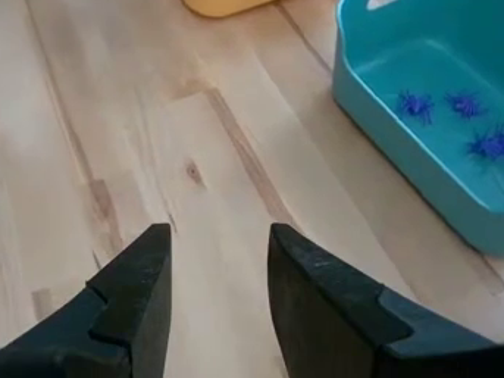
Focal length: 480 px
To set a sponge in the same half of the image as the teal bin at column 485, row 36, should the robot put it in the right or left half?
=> Right.
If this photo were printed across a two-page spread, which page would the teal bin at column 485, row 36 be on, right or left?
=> Right.
